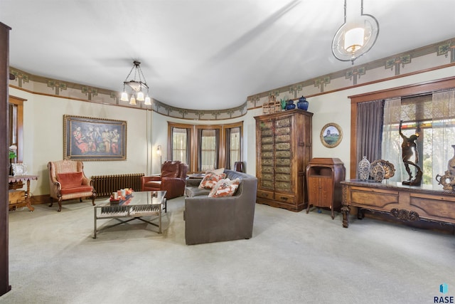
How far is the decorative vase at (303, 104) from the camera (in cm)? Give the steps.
Edge pixels: (302, 95), (303, 110)
Actual span ≈ 32.6 cm
Span in the image = sqrt((303 - 302)^2 + (110 - 95)^2) = 15 px
Focal length ≈ 200 px
Depth = focal length * actual span / span in the image = 200 * 32.6 / 15 = 434.7 cm
